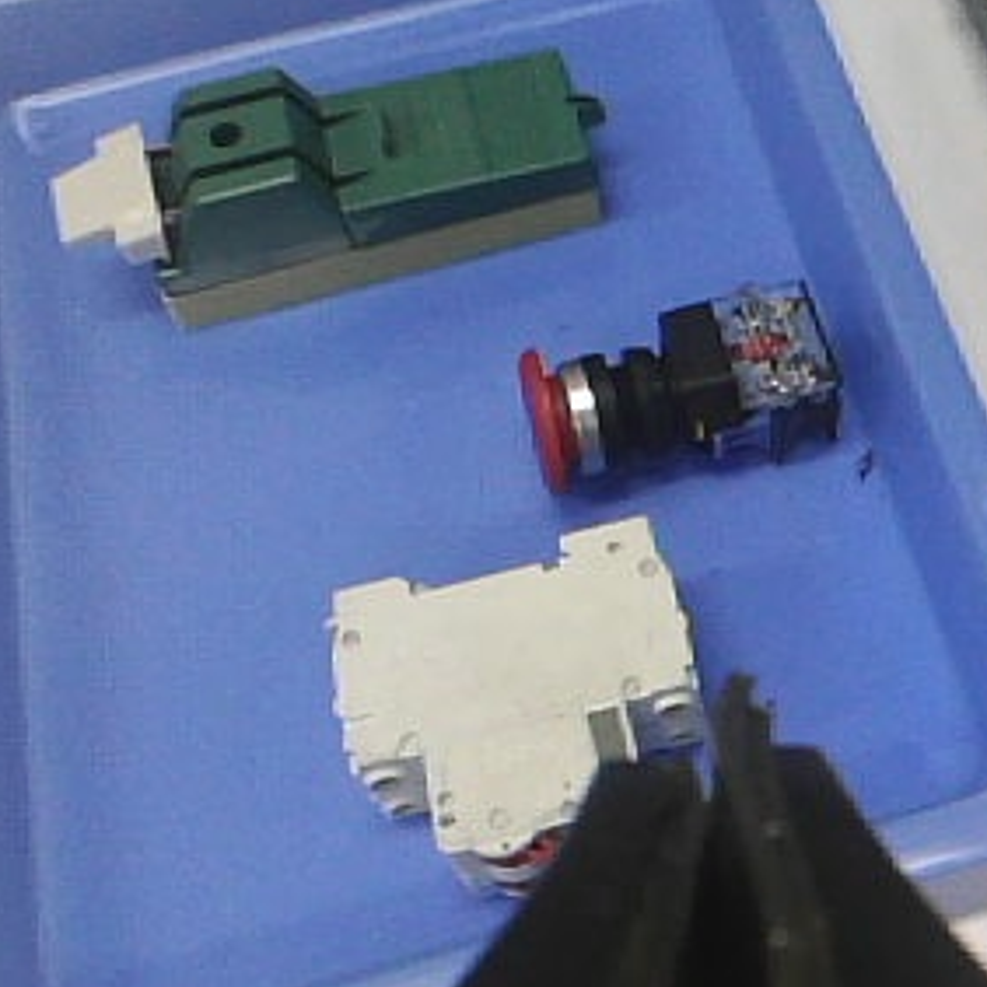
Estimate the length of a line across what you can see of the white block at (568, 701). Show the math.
Physical size ≈ 7.7 cm
Edges: (346, 757), (696, 670)
Size in pixels = √((696 − 346)² + (757 − 670)²) = 361 px
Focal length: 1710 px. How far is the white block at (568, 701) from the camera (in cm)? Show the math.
Distance = focal length × physical size ÷ size in pixels = 1710 × 7.7 ÷ 361 = 36.5 cm
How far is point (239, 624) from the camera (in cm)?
42.7
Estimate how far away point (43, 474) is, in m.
0.452
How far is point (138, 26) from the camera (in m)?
0.515
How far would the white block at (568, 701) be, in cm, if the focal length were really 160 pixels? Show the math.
Distance = focal length × physical size ÷ size in pixels = 160 × 7.7 ÷ 361 = 3.4 cm
